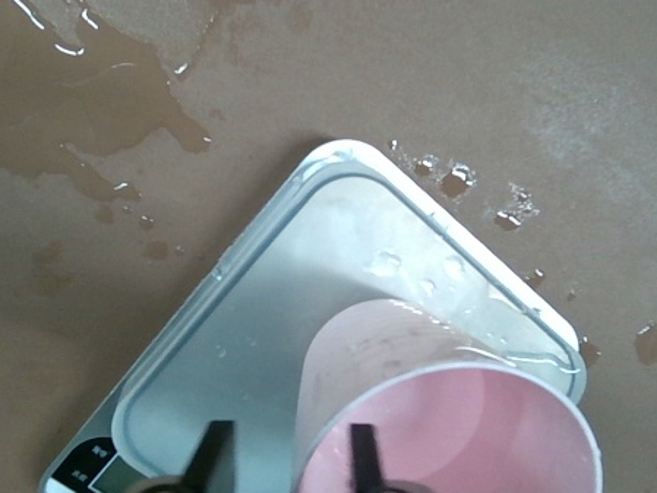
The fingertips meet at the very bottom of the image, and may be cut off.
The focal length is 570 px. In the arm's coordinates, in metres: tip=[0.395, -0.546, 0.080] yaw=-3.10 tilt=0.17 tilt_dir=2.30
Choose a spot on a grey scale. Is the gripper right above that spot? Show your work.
Grey scale: pixel (250, 345)
Going straight down, the gripper lands at: (290, 476)
Offset right in the image: about -0.011 m
Offset up in the image: about 0.022 m
Image right, in the arm's axes = (cos(yaw), sin(yaw)) = (cos(-3.10), sin(-3.10)) = (-0.999, -0.042)
Image up, in the arm's axes = (-sin(yaw), cos(yaw)) = (0.042, -0.999)
Move = offset right * image right + offset up * image up = -0.011 * (-0.999, -0.042) + 0.022 * (0.042, -0.999) = (0.012, -0.022) m
Target = tip + move = (0.395, -0.546) + (0.012, -0.022) = (0.407, -0.568) m
Distance to move = sqrt(0.012^2 + (-0.022)^2) = 0.025 m
Lined up (within 0.02 m)? 0.025 >= 0.02, so no
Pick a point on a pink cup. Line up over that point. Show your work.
Pink cup: pixel (468, 448)
Going straight down, the gripper lands at: (290, 476)
Offset right in the image: about 0.065 m
Offset up in the image: about -0.015 m (as if seen from straight overhead; perspective puts the point's pixel above the landing spot)
Image right, in the arm's axes = (cos(yaw), sin(yaw)) = (cos(-3.10), sin(-3.10)) = (-0.999, -0.042)
Image up, in the arm's axes = (-sin(yaw), cos(yaw)) = (0.042, -0.999)
Move = offset right * image right + offset up * image up = 0.065 * (-0.999, -0.042) + (-0.015) * (0.042, -0.999) = (-0.066, 0.012) m
Target = tip + move = (0.395, -0.546) + (-0.066, 0.012) = (0.329, -0.534) m
Distance to move = sqrt((-0.066)^2 + 0.012^2) = 0.067 m
Lined up before moving (within 0.02 m)? 0.067 >= 0.02, so no
